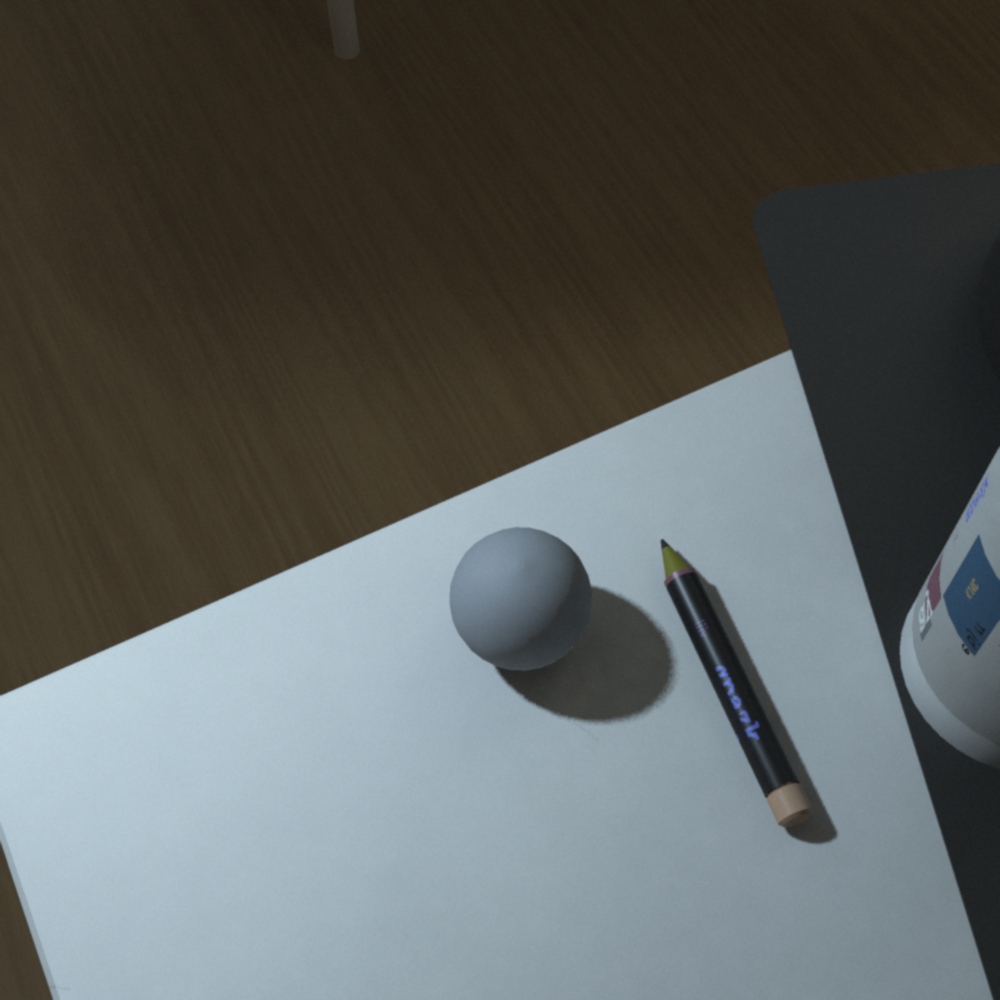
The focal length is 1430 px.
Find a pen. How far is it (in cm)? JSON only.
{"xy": [735, 691], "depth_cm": 39.5}
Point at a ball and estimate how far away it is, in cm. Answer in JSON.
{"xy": [520, 598], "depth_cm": 37.9}
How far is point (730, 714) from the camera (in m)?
0.394
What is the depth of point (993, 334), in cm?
44.9
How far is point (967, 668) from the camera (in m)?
0.364
